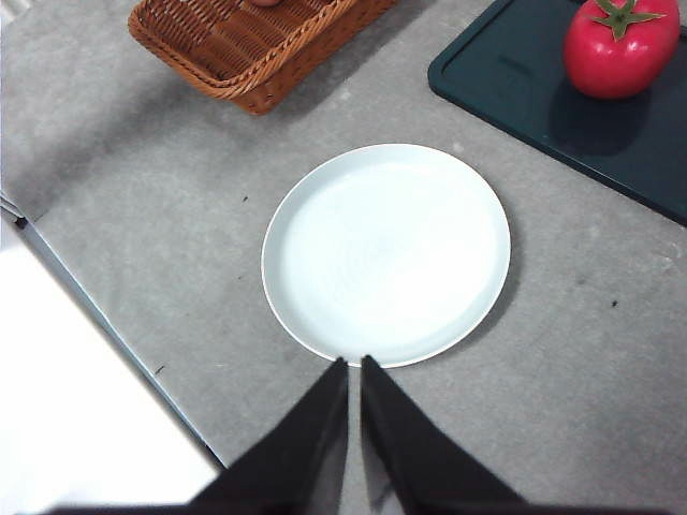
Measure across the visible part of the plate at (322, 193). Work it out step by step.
Real size: about 18.5 cm
Opposite edges: (264, 238), (508, 270)
Size in pixels = sqrt((508 - 264)^2 + (270 - 238)^2) = 246 px
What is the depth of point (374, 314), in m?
0.350
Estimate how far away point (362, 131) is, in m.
0.432
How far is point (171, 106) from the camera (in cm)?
50.0
